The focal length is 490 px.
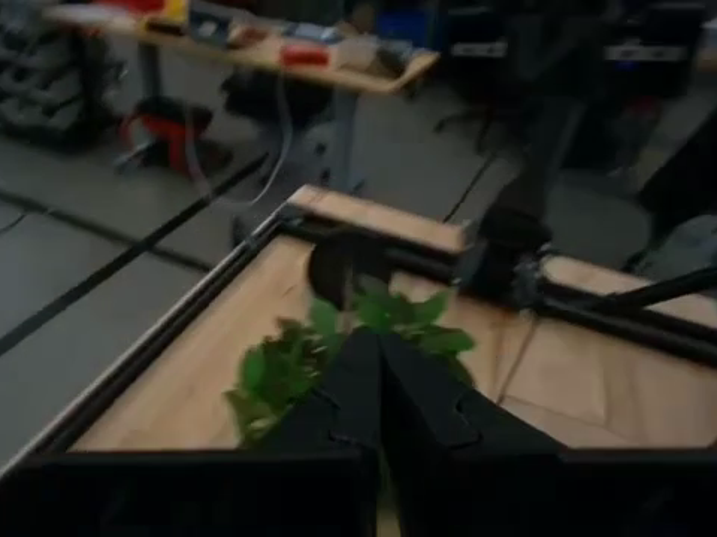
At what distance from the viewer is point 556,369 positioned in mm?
660

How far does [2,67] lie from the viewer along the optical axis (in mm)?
2985

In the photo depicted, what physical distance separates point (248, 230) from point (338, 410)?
0.81 metres

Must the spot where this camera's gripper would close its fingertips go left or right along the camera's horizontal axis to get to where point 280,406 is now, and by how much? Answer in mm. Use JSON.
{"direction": "left", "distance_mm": 69}

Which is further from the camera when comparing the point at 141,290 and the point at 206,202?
the point at 206,202

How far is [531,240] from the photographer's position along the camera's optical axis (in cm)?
71.1

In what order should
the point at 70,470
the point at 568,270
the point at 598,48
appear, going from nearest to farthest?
the point at 70,470 → the point at 598,48 → the point at 568,270

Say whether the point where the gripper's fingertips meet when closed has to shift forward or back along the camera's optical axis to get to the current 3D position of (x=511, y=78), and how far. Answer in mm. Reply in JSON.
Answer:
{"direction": "forward", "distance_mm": 294}

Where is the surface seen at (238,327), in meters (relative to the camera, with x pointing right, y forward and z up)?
(-0.166, 0.656, -0.081)

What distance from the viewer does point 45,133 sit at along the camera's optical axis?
3.19 metres

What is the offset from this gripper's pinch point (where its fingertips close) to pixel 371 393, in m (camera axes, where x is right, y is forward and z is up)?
(-0.002, -0.035, 0.001)

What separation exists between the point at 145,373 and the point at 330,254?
1.063ft

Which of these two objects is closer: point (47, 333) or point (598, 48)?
point (598, 48)

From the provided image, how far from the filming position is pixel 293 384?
396 millimetres

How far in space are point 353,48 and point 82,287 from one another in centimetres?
176.2

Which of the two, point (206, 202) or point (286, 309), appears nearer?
point (286, 309)

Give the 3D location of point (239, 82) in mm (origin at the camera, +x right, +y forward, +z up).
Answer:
(-760, 3045, 1184)

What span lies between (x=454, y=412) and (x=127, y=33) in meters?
3.04

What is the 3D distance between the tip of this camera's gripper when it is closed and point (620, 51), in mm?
376

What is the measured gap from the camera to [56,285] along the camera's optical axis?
210.7cm

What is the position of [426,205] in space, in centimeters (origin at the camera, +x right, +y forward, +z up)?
(41.2, 301.1, 39.0)

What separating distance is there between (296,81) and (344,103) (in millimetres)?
392

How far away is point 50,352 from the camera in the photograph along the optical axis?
5.906ft

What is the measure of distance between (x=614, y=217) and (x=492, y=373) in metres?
2.86

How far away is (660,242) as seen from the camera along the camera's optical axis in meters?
2.22

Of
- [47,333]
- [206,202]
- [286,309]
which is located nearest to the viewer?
[286,309]

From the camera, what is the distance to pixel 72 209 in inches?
103.06
